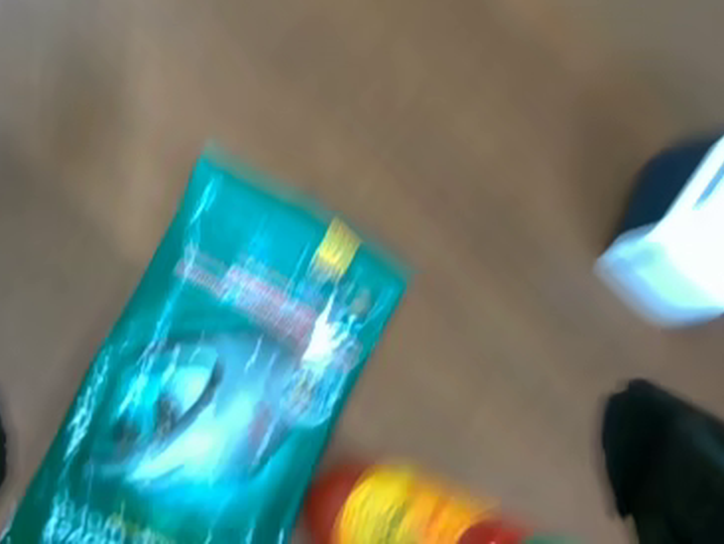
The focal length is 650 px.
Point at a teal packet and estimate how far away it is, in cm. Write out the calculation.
Location: (189, 441)
Opposite edges: (104, 344), (318, 457)
Span in pixels = sqrt((318 - 104)**2 + (457 - 344)**2) = 242 px
Real span ~ 12.3 cm
Depth = focal length * real span / span in pixels = 650 * 12.3 / 242 = 33.0 cm
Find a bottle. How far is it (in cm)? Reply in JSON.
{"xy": [379, 503], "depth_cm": 29.3}
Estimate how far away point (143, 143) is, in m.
0.349
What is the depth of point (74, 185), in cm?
32.8
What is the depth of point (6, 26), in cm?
33.2
